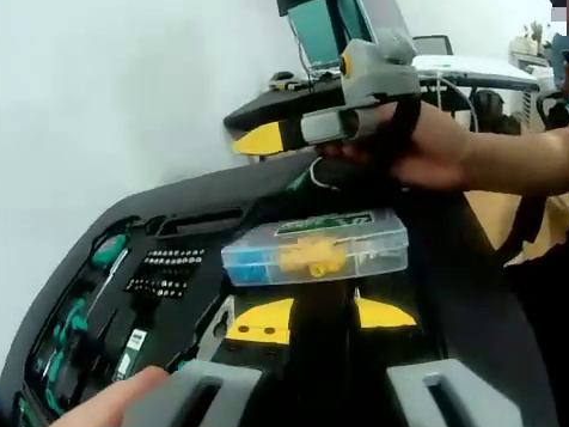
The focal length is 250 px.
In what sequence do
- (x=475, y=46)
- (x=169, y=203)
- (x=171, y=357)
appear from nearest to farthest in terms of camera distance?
(x=171, y=357) < (x=169, y=203) < (x=475, y=46)

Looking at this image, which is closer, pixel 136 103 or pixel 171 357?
pixel 171 357

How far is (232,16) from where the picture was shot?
1.072 meters

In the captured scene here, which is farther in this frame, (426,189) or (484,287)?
(426,189)

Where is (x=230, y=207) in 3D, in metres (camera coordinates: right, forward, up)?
(-0.054, 0.245, 0.005)

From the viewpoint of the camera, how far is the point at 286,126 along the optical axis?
206 millimetres

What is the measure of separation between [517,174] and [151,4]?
1.091 meters

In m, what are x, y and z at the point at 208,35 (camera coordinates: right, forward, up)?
(-0.384, 0.916, 0.795)

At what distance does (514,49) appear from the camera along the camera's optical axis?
138.8 cm

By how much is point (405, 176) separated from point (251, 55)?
1.425m

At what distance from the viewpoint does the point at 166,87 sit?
740 millimetres

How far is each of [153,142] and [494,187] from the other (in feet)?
2.740

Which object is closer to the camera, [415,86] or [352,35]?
[415,86]

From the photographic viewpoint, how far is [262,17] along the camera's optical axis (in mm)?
1395

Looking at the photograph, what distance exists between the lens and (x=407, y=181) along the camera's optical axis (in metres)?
0.220

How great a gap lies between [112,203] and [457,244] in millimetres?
708

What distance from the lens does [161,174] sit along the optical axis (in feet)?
2.431

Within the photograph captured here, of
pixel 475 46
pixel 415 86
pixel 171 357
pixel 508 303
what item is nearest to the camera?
pixel 508 303

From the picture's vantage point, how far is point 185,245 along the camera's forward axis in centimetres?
22.5

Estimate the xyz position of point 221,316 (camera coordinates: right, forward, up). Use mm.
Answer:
(-41, 149, -66)

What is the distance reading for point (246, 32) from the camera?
1222 millimetres

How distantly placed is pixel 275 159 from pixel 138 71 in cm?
60.5

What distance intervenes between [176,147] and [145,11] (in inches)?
20.77
